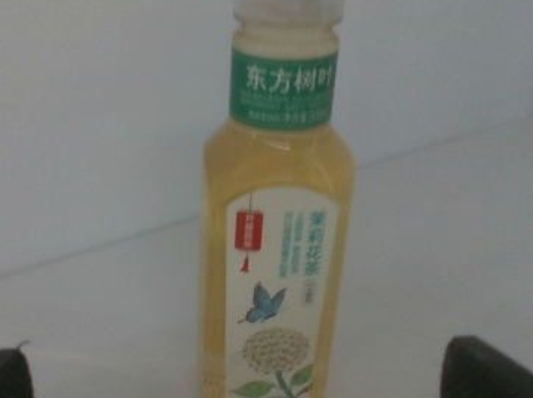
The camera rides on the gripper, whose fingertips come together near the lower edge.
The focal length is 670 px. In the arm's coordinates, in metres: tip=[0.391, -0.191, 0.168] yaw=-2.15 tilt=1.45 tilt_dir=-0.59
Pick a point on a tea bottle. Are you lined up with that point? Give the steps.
Tea bottle: at (273, 214)
Spot straight below the gripper: below the picture
Error right in the picture ≈ 0.024 m
Error up in the picture ≈ 0.135 m
Picture right, in the arm's axes = (cos(yaw), sin(yaw)) = (cos(-2.15), sin(-2.15)) = (-0.547, -0.837)
Picture up, in the arm's axes = (-sin(yaw), cos(yaw)) = (0.837, -0.547)
Move = error right × picture right + error up × picture up = 0.024 × (-0.547, -0.837) + 0.135 × (0.837, -0.547) = (0.100, -0.094) m
Goal = tip + move = (0.391, -0.191) + (0.100, -0.094) = (0.491, -0.285) m
Distance to move = √(0.100² + (-0.094)²) = 0.137 m
Lined up (within 0.02 m)? 0.137 ≥ 0.02, so no
